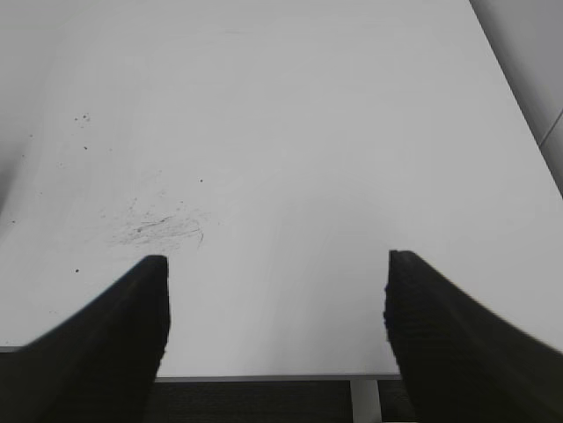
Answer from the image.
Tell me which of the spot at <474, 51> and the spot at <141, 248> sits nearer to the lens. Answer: the spot at <141, 248>
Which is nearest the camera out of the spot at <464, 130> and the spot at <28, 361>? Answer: the spot at <28, 361>
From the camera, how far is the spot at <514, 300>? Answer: 36.1 centimetres
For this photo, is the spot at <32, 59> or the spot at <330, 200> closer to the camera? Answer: the spot at <330, 200>
